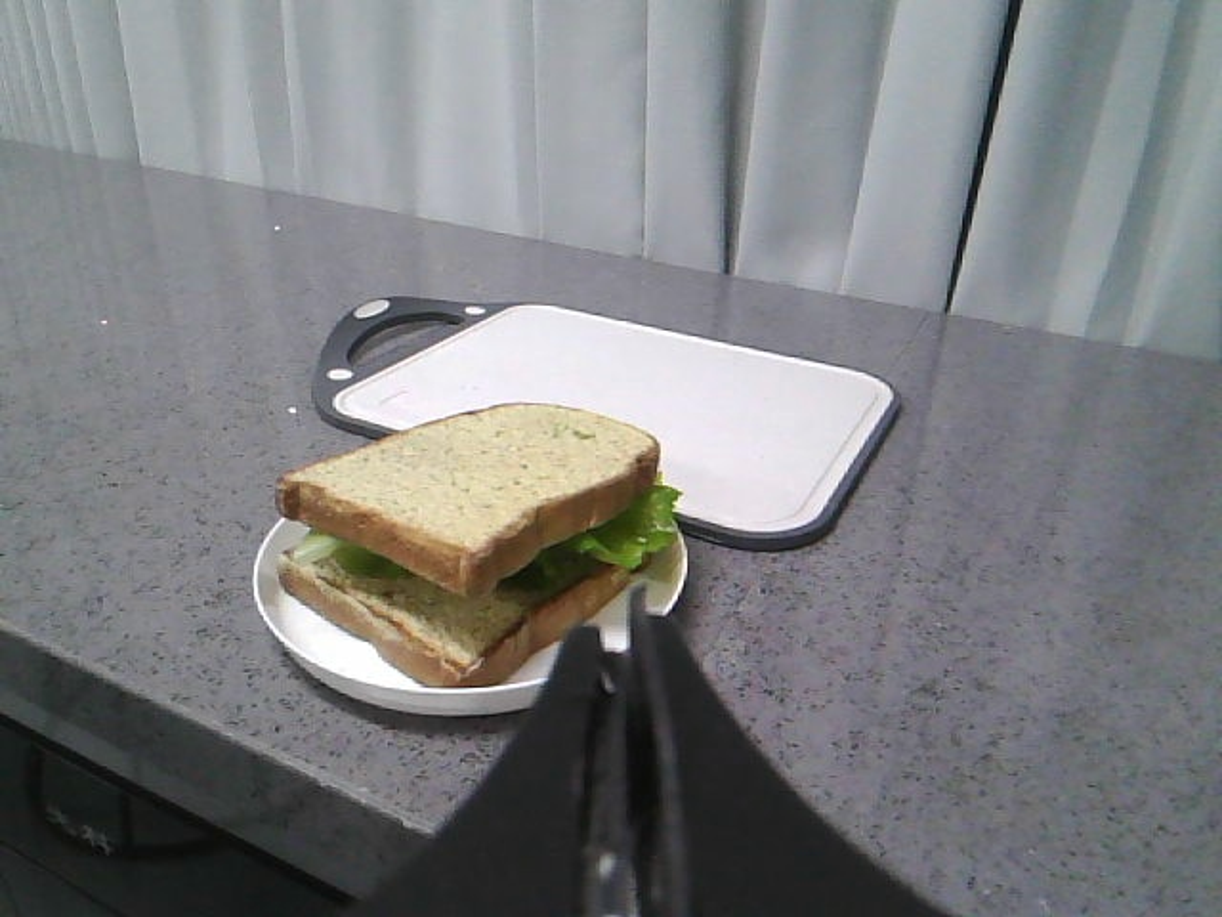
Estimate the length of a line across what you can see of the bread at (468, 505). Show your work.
Physical size ≈ 13.3 cm
Opposite edges: (351, 540), (657, 450)
Size in the image = √((657 - 351)² + (540 - 450)²) = 319 px
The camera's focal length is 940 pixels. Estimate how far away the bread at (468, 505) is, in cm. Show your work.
Depth = focal length · physical size / size in the image = 940 · 13.3 / 319 = 39.2 cm
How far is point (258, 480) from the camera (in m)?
0.498
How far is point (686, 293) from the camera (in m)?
0.810
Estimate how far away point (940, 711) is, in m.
0.362
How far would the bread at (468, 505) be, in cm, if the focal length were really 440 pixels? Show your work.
Depth = focal length · physical size / size in the image = 440 · 13.3 / 319 = 18.3 cm
